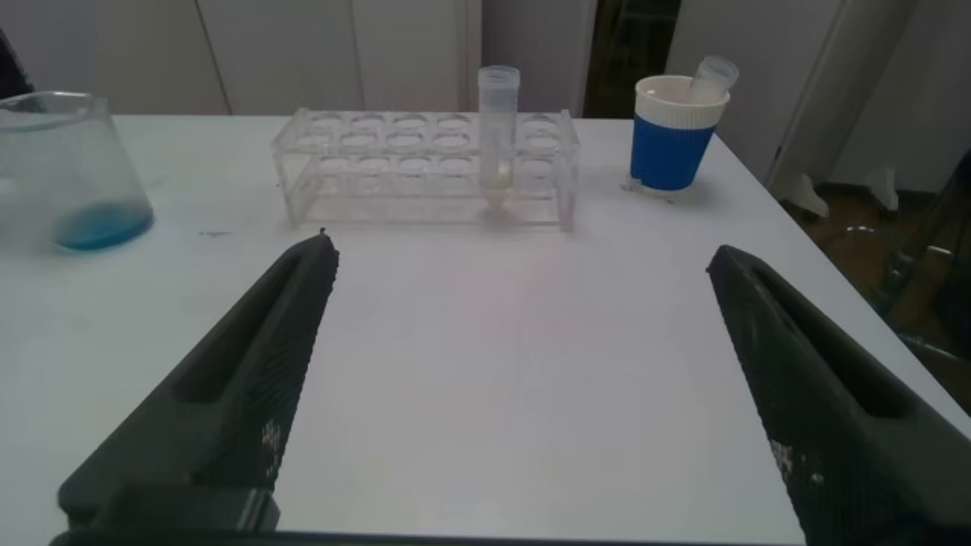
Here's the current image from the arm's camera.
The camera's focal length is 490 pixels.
the cup seen at 675,122 width estimate (centimeters):
6.3
the cup seen at 675,122 major axis length (centimeters):
10.5
